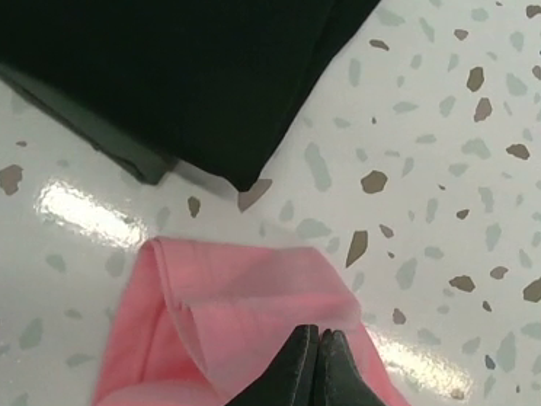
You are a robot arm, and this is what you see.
### what is distance of the folded black shirt at 140,10 to the camera
Measure in inches. Return JSON.
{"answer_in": 12.9}

### what is distance of the spot at pixel 429,72 to the camera
Measure in inches. Return JSON.
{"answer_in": 15.4}

### what is distance of the spot at pixel 445,38 to the camera
Measure in inches. Return JSON.
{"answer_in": 15.7}

